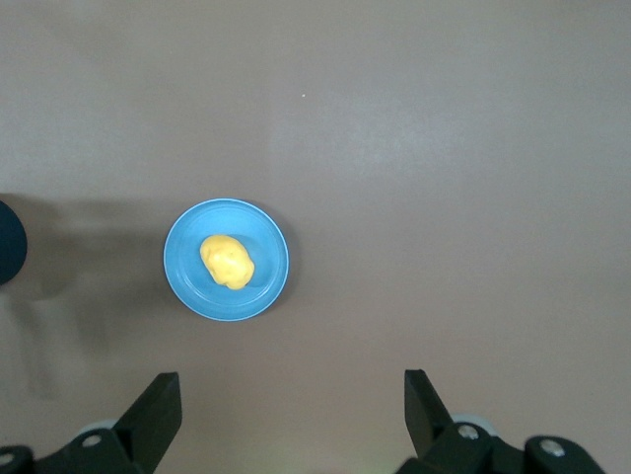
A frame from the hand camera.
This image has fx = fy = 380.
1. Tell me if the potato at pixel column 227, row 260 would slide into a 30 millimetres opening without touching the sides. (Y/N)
N.
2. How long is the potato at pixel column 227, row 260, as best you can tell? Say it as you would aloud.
Ninety millimetres.
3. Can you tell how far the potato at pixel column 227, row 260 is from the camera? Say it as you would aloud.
Five hundred seventy millimetres.
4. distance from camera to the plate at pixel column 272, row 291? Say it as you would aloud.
Six hundred seventeen millimetres.
